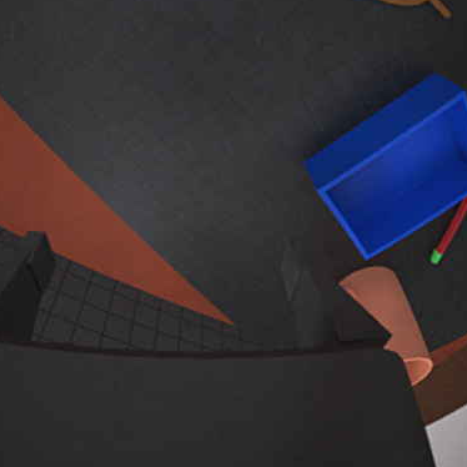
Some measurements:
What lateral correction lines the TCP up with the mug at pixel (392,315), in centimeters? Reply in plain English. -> Laterally, the mug at pixel (392,315) lies away from the gripper tips by 18.0 cm to the right.
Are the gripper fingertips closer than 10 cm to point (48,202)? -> nope
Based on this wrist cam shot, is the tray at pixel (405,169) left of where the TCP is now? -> nope
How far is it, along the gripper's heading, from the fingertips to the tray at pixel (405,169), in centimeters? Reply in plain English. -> Ignoring sideways offset, the tray at pixel (405,169) is ahead of the fingertips along the gripper's axis by 11.6 cm.
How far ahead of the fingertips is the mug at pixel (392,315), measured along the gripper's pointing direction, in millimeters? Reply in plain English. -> For the fingertips to be even with the mug at pixel (392,315), the arm must advance 58 mm.
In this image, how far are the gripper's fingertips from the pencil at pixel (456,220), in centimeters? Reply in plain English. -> The pencil at pixel (456,220) sits 28.0 cm from the gripper's fingertips.
